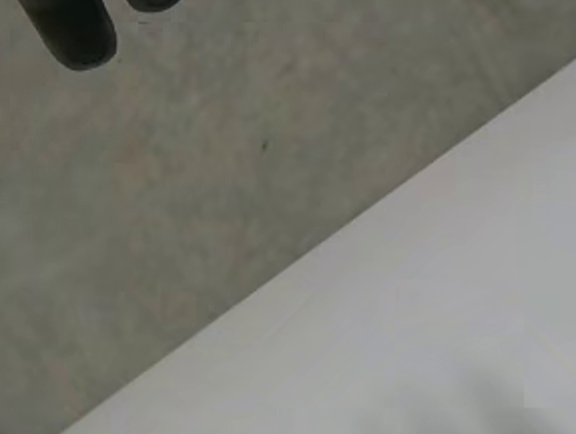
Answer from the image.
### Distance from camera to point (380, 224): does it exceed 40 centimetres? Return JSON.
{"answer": true}

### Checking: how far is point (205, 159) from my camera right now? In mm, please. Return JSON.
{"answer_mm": 696}

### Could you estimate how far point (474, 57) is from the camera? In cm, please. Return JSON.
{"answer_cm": 70.4}

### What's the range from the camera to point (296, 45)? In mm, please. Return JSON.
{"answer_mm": 684}

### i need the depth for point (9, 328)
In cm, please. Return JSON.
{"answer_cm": 70.8}

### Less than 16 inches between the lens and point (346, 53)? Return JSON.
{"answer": false}

